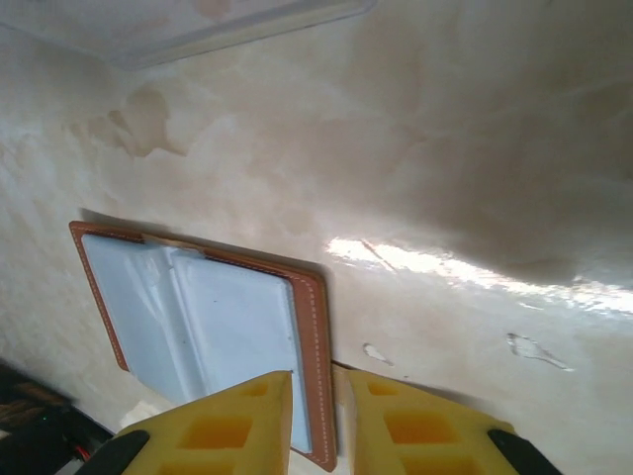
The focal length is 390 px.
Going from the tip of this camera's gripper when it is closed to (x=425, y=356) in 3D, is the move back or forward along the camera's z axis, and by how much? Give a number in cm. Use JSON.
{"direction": "forward", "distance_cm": 3.8}

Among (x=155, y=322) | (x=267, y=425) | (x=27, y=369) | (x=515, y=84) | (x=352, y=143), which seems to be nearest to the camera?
(x=267, y=425)

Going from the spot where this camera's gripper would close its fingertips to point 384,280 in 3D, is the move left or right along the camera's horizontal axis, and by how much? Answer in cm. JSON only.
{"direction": "right", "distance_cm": 2.1}

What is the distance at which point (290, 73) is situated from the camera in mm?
115

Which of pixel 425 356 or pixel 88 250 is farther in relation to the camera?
pixel 88 250

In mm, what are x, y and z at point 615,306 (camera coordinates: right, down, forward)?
(74, 16, 95)

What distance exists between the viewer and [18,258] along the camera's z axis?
11.85 inches

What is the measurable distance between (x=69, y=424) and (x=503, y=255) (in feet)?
1.50

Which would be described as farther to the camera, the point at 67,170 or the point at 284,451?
the point at 67,170

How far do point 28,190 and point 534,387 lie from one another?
0.29 meters

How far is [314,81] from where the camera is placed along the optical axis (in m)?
0.11

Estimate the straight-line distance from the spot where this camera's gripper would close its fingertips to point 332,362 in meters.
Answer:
0.07

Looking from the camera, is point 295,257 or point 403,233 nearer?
point 403,233

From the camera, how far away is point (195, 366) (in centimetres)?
19.6

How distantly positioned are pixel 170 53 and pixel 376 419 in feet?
0.43

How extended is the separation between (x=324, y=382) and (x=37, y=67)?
0.20 m

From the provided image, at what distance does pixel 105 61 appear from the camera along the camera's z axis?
15.4 cm

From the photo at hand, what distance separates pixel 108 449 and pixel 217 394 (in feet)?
0.07

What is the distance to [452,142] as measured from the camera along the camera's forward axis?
9.9 cm

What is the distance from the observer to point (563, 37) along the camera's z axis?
0.08 meters

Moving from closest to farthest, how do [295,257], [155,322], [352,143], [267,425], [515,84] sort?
[267,425] < [515,84] < [352,143] < [295,257] < [155,322]

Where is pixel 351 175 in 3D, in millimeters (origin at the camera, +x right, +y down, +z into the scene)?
(11, -20, 118)

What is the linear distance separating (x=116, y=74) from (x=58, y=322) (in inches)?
9.57

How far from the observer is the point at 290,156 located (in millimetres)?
127

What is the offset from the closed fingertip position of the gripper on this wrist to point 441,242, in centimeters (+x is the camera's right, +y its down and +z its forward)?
(3.5, -3.5, 1.8)

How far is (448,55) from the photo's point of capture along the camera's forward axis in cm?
9.1

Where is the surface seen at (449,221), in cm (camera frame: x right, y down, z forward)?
(3.7, -0.6, 10.8)
